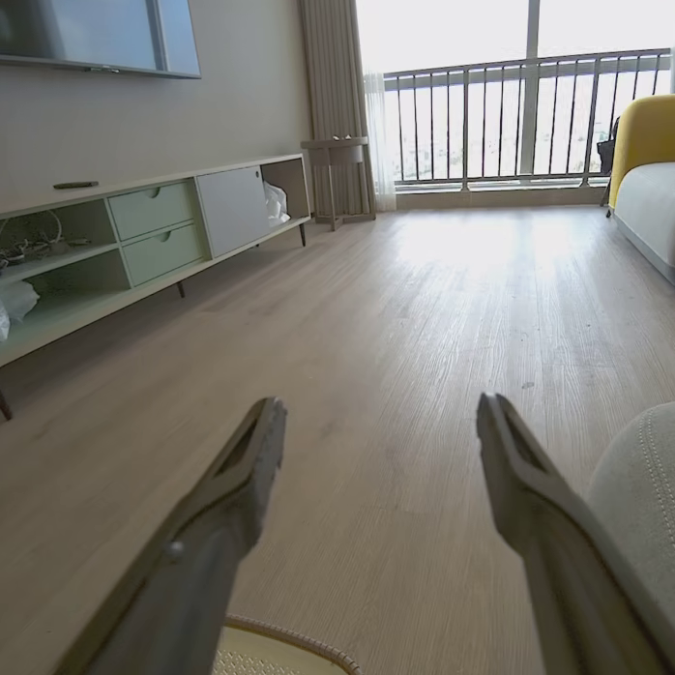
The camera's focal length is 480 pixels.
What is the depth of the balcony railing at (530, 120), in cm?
295.6
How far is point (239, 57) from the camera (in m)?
2.483
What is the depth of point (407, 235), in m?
2.700
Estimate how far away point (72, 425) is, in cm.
116.2
